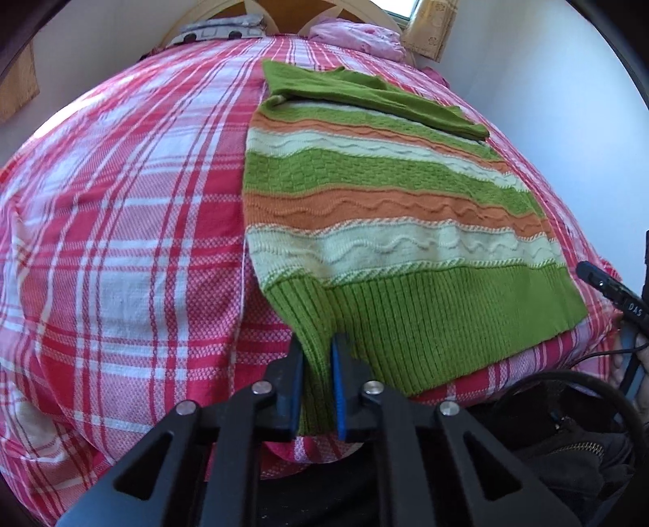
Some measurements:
Input: Which is closest to the camera between pixel column 268, row 472 and pixel column 366, row 148?
Output: That's pixel column 268, row 472.
Input: Distance of the striped sweater located at column 384, row 227 from the lens (inches)?
Output: I'd estimate 6.4 inches.
Input: which one is more distant pixel column 470, row 228 or the plaid bed located at column 121, row 227
Output: It would be pixel column 470, row 228.
Input: Determine the distance from pixel column 470, row 228 to the striped sweater located at column 384, row 227. Answer in inches.
Output: roughly 3.6 inches
Input: Where along the depth axis is pixel column 453, row 236, counting from the camera (inches)?
Output: Pixel column 453, row 236 sits about 6.7 inches away.
Input: distance camera pixel column 145, row 196
Answer in inches.
Output: It's about 6.1 inches away.
Input: please estimate depth for pixel column 165, row 208
Answer in inches.
Output: Estimated at 6.0 inches.
Input: Find the distance between pixel column 489, row 282 and the camera. Answer in inches.
Output: Close to 6.5 inches.
